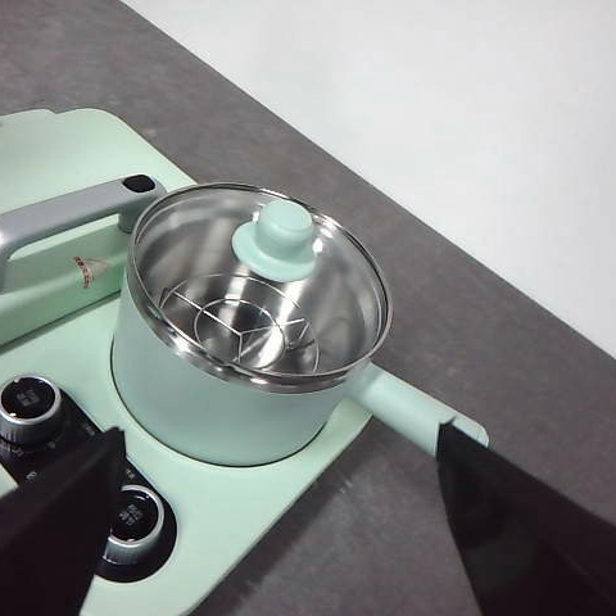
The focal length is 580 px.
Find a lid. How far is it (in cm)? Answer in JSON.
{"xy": [275, 315], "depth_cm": 39.8}
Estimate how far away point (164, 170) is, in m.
0.469
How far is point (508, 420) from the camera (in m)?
0.527
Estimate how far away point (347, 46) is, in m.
0.706
